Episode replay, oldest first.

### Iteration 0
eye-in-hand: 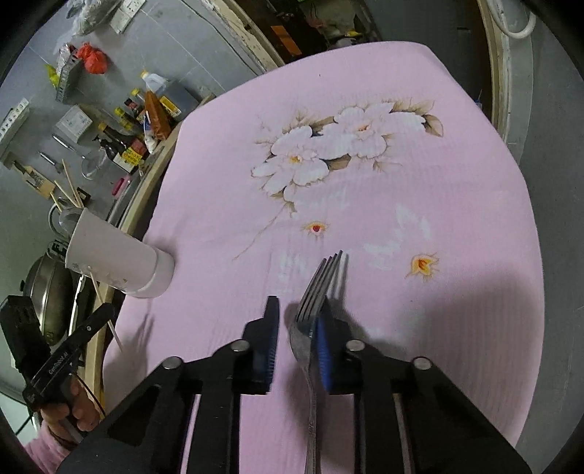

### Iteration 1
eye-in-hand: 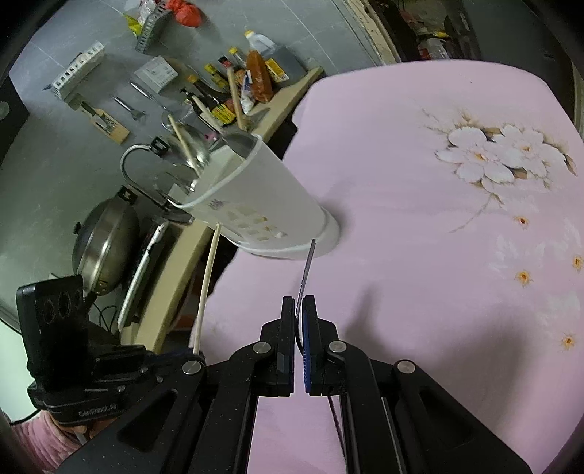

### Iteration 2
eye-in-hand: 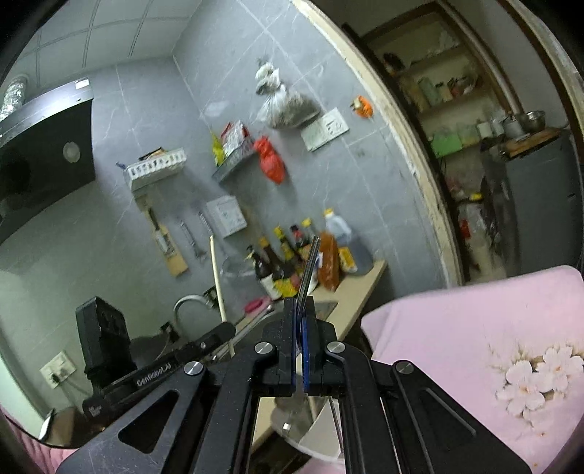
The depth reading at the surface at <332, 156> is 71.0 cm.
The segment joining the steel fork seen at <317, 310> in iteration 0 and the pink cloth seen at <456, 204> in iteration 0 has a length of 10.2 cm.
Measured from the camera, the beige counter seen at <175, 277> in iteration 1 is 41.3 cm away.
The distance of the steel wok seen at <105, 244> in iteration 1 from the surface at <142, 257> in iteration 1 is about 10.6 cm.
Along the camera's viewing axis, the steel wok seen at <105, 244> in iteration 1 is 39.3 cm out.
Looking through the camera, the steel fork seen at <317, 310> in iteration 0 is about 11.0 cm away.
